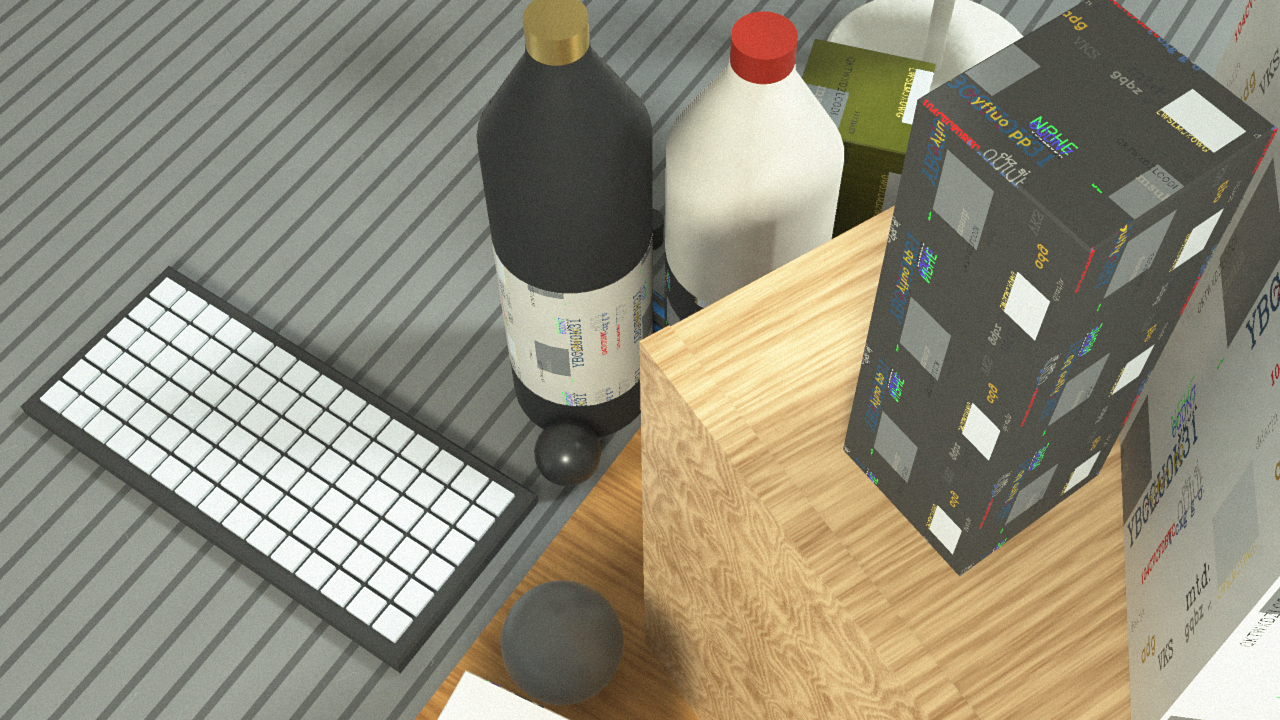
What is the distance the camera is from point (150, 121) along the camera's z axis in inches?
41.86

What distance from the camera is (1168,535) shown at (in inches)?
18.98

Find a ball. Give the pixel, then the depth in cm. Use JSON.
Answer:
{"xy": [567, 453], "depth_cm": 87.1}

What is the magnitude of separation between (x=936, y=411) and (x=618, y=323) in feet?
1.188

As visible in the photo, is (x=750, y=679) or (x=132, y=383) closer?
(x=750, y=679)

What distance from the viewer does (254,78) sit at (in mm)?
1085

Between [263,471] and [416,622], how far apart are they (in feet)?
0.450

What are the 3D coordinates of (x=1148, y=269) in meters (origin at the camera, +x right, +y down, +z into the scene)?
(0.140, -0.025, 0.410)

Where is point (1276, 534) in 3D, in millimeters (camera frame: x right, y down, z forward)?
(164, 45, 384)

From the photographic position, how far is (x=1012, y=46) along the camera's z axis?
408mm

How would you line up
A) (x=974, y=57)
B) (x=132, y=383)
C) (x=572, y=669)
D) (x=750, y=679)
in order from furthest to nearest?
(x=974, y=57), (x=132, y=383), (x=572, y=669), (x=750, y=679)

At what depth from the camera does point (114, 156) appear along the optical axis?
3.432 feet

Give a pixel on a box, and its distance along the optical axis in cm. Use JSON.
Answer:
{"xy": [1040, 269], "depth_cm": 39.2}

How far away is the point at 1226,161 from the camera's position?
0.386 m

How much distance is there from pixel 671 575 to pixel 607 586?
149 mm

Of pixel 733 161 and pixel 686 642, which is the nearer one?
pixel 733 161

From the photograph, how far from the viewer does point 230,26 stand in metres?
1.114

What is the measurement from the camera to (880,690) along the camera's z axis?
0.534 m

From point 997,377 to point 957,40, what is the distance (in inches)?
27.33
